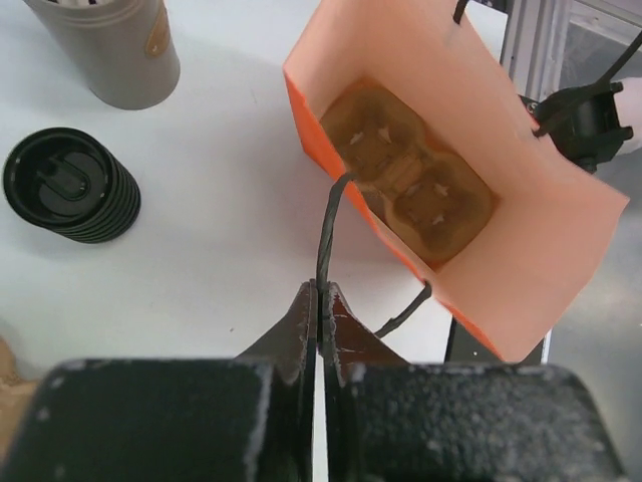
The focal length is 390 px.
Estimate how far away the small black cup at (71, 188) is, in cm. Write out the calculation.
Actual size: about 8.8 cm
Edge pixels: (55, 231), (92, 137)
Size in pixels = sqrt((92 - 55)^2 + (231 - 137)^2) = 101 px
Distance = focal length * actual size / size in pixels = 390 * 8.8 / 101 = 34.0 cm
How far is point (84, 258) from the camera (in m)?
0.409
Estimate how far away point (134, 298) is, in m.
0.411
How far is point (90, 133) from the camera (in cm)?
43.0
